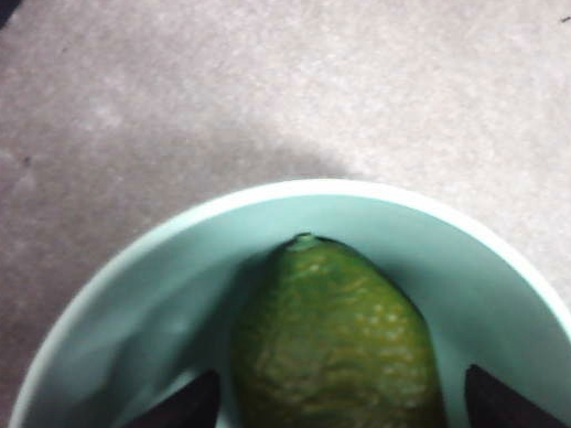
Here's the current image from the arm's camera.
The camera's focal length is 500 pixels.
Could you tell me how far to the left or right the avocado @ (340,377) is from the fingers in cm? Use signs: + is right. -0.2
